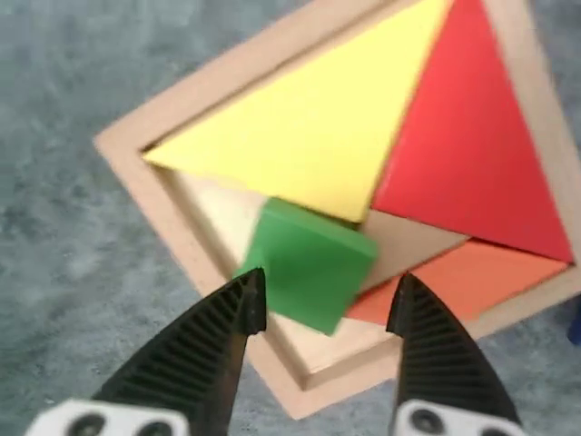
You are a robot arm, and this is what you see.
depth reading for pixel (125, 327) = 15.4 cm
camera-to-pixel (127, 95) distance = 12.9 cm
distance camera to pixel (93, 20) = 12.3 cm
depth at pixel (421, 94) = 12.0 cm
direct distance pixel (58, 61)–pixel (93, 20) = 1.7 cm
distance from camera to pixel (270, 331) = 15.3 cm
